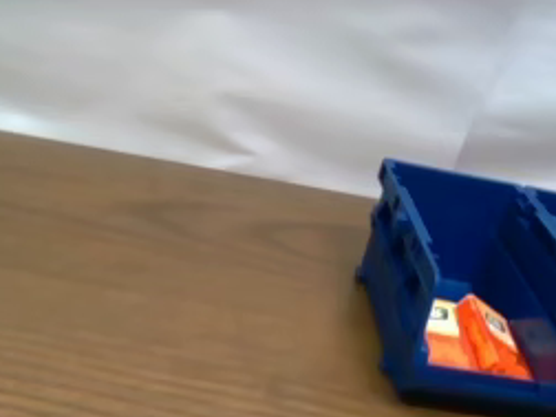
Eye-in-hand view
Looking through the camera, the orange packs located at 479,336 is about 41 centimeters away.
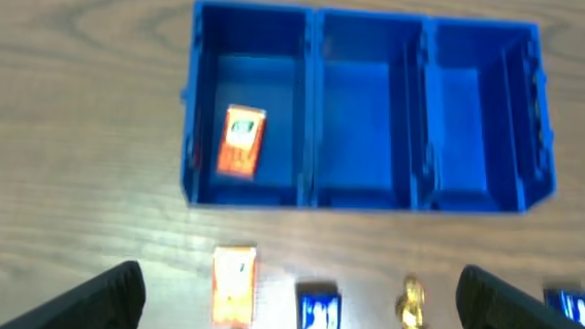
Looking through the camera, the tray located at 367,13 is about 28 centimeters away.
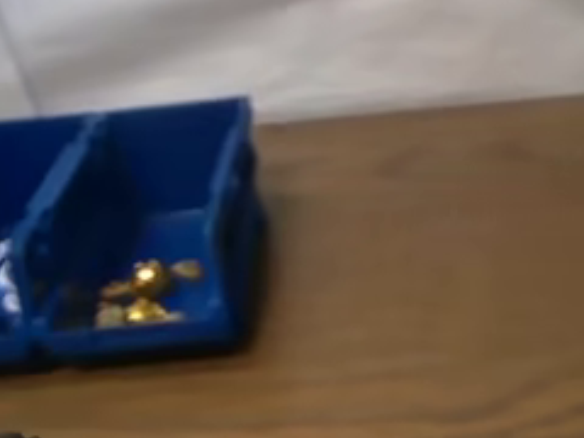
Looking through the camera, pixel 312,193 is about 57 centimeters away.
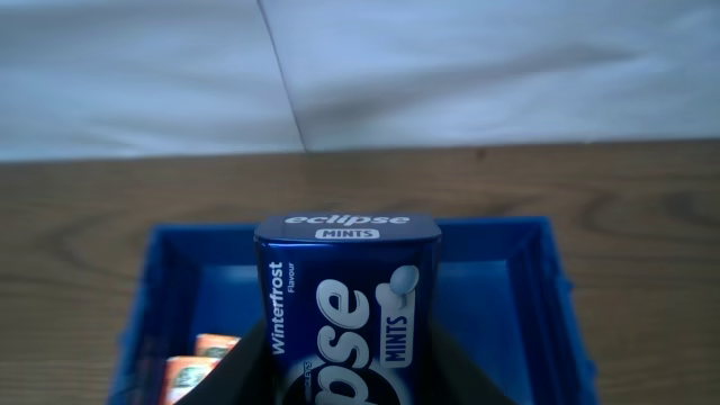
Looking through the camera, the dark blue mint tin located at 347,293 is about 6 centimeters away.
